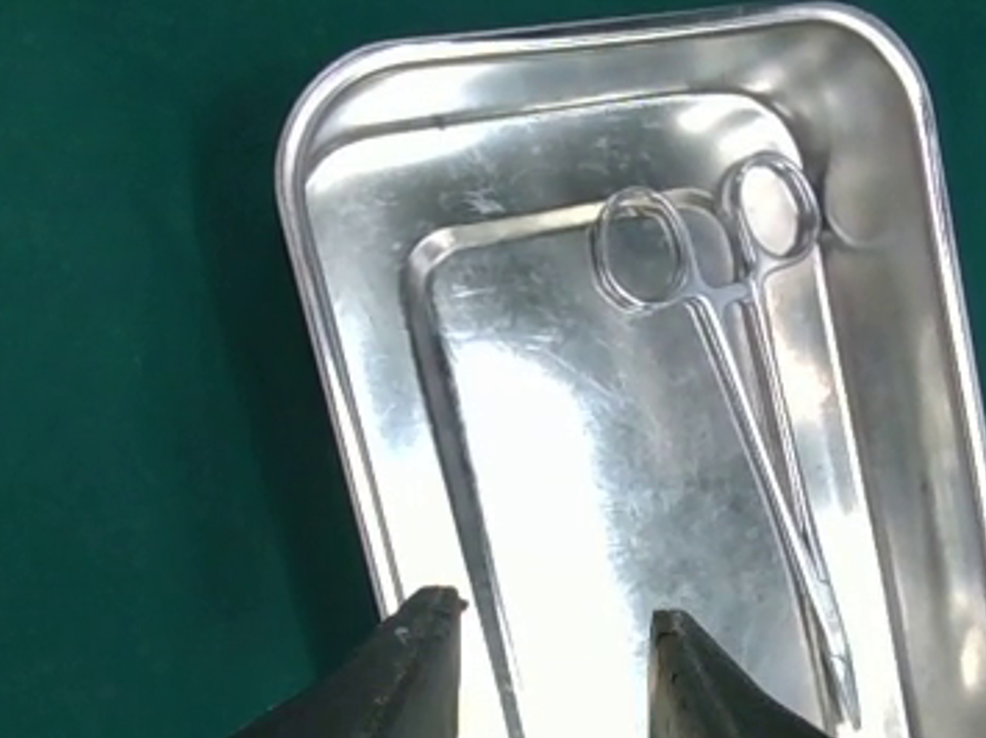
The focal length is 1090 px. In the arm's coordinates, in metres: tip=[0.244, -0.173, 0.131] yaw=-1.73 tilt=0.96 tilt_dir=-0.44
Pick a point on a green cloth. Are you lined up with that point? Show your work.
Green cloth: at (48, 31)
Where the gripper would land if lowered straight down: (373, 581)
Gap right in the image ≈ -0.075 m
Gap up in the image ≈ 0.118 m
Image right, in the arm's axes = (cos(yaw), sin(yaw)) = (cos(-1.73), sin(-1.73)) = (-0.159, -0.987)
Image up, in the arm's axes = (-sin(yaw), cos(yaw)) = (0.987, -0.159)
Move = gap right · image right + gap up · image up = -0.075 · (-0.159, -0.987) + 0.118 · (0.987, -0.159) = (0.128, 0.055) m
Goal = tip + move = (0.244, -0.173) + (0.128, 0.055) = (0.372, -0.118) m
Length of the move = √(0.128² + 0.055²) = 0.139 m
Lined up (within 0.02 m)? 0.139 ≥ 0.02, so no
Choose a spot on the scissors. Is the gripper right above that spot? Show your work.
Scissors: at (690, 289)
Where the gripper would land if lowered straight down: (373, 581)
Gap right in the image ≈ 0.082 m
Gap up in the image ≈ 0.078 m
Image right, in the arm's axes = (cos(yaw), sin(yaw)) = (cos(-1.73), sin(-1.73)) = (-0.159, -0.987)
Image up, in the arm's axes = (-sin(yaw), cos(yaw)) = (0.987, -0.159)
Move = gap right · image right + gap up · image up = 0.082 · (-0.159, -0.987) + 0.078 · (0.987, -0.159) = (0.064, -0.093) m
Goal = tip + move = (0.244, -0.173) + (0.064, -0.093) = (0.308, -0.266) m
Length of the move = √(0.064² + (-0.093)²) = 0.113 m
Lined up (within 0.02 m)? 0.113 ≥ 0.02, so no
